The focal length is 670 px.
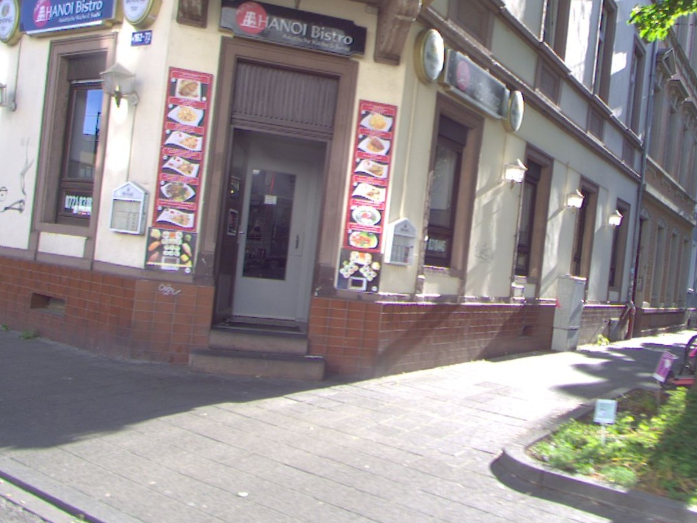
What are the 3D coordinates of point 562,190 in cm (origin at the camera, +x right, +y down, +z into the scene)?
(410, -132, 1244)

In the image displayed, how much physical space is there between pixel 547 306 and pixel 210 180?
7.27 metres

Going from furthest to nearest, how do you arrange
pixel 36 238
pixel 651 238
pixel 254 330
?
pixel 651 238
pixel 36 238
pixel 254 330

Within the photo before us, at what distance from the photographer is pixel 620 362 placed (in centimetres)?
1198

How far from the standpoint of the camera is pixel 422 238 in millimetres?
8365

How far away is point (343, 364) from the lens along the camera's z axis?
7570 millimetres

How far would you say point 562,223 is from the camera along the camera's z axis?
12.7m

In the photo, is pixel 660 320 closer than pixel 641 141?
No

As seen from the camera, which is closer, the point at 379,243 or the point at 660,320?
the point at 379,243

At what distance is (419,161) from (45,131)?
15.0 feet

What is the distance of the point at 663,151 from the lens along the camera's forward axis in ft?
64.5

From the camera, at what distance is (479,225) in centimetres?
974

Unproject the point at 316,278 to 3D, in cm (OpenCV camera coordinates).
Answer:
(-35, 19, 774)

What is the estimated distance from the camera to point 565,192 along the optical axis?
1270 centimetres

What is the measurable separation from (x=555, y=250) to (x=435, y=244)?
4.16 m

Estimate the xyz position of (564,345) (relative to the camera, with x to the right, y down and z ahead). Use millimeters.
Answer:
(4138, 1535, 12429)

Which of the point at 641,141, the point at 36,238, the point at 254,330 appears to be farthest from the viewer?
the point at 641,141

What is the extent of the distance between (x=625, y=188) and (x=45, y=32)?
43.7 feet

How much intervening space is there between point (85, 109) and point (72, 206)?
1239 mm

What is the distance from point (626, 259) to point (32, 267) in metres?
14.0

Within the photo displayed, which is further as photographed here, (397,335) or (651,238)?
(651,238)

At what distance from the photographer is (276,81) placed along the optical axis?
25.0ft

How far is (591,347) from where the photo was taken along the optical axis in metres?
14.5
